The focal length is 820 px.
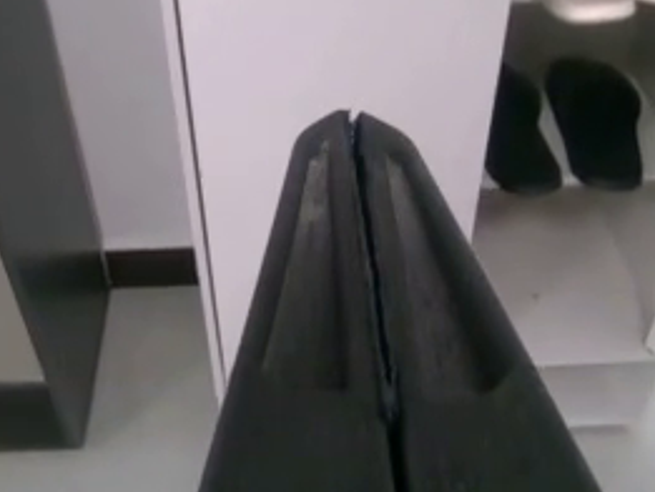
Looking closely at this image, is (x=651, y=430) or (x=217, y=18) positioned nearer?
(x=217, y=18)

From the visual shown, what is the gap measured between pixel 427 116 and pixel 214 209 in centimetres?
20.4

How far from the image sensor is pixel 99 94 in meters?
0.942

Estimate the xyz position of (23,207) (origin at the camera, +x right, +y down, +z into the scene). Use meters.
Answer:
(-0.300, -0.039, 0.792)

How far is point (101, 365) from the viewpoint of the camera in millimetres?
1064

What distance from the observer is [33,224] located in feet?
2.711

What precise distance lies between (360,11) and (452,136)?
0.471ft

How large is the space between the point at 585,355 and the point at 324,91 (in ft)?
1.524

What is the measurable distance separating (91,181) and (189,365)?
26.8 centimetres

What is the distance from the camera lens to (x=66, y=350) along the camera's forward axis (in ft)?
3.051

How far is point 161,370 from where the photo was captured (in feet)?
3.479

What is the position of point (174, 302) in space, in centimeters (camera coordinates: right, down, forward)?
(-21.2, 7.6, 113.2)

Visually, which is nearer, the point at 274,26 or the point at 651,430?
the point at 274,26

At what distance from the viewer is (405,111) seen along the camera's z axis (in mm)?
654

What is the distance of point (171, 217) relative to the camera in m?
1.083

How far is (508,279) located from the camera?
985 millimetres

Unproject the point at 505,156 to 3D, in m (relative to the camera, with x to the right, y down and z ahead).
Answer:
(0.174, -0.089, 0.809)

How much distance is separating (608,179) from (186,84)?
16.42 inches

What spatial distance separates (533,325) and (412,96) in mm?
396

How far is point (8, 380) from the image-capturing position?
875mm

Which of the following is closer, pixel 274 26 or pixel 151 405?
pixel 274 26
